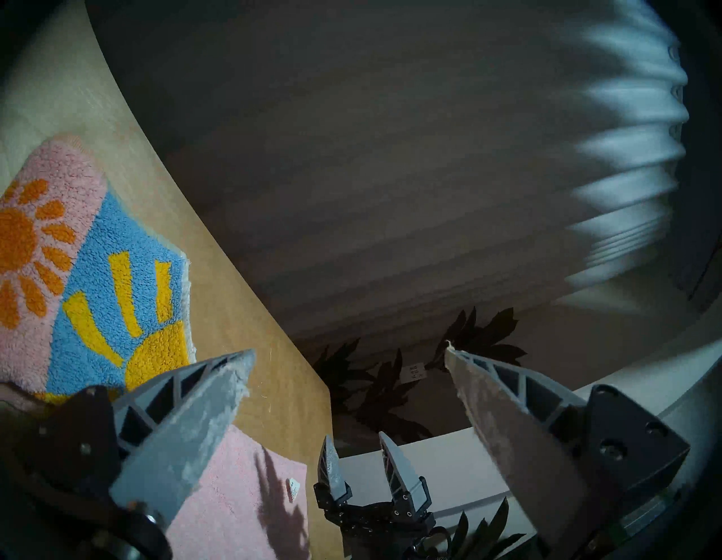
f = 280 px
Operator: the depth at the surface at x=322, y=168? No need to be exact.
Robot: 87 centimetres, roughly.
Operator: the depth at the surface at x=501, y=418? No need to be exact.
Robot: 7 centimetres, roughly.
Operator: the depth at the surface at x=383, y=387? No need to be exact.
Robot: 126 centimetres, roughly.
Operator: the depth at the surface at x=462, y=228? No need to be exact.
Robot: 110 centimetres, roughly.
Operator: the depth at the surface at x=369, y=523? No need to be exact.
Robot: 26 centimetres, roughly.
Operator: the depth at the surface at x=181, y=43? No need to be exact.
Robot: 58 centimetres, roughly.
